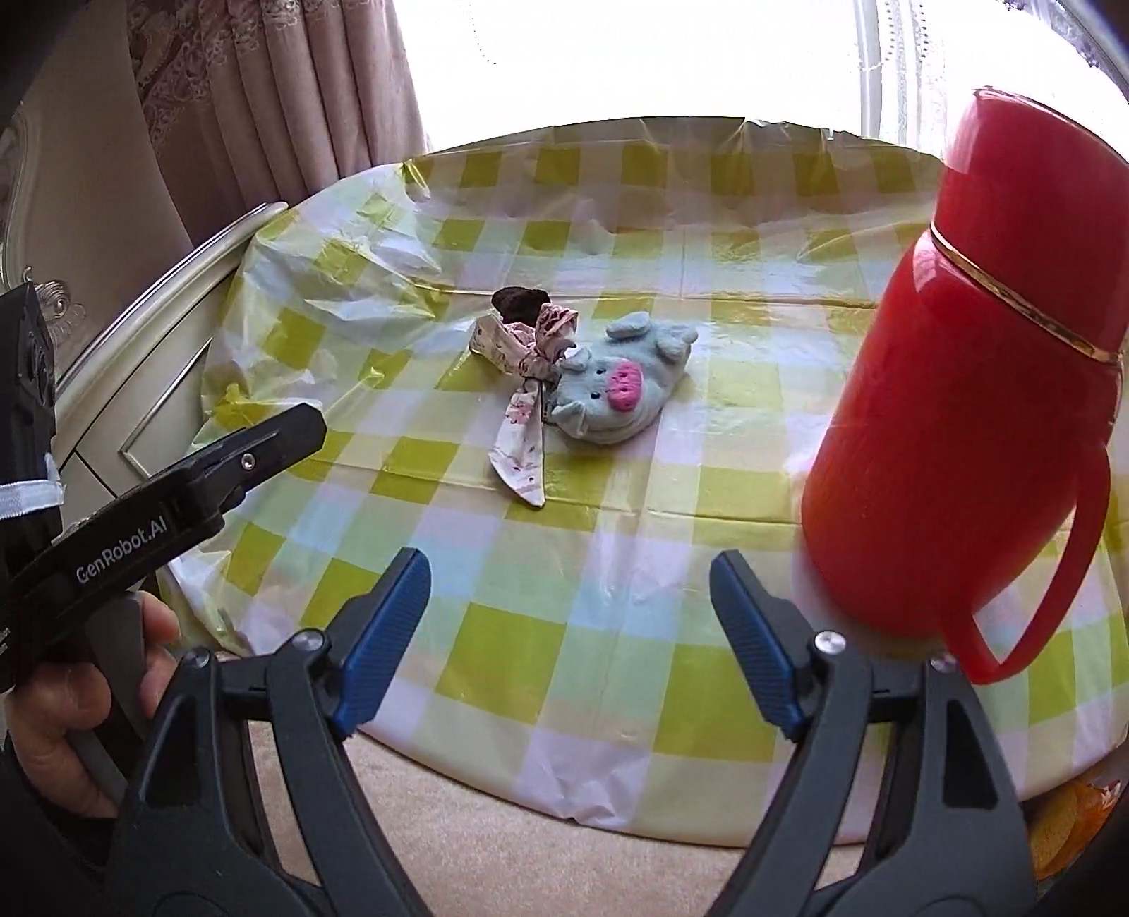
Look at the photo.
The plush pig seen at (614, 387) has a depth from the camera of 27.0 centimetres.
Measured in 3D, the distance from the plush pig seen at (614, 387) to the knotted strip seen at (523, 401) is 7.1 centimetres.
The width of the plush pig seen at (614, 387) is 7.6 centimetres.
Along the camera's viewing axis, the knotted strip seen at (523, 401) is 30.5 centimetres out.
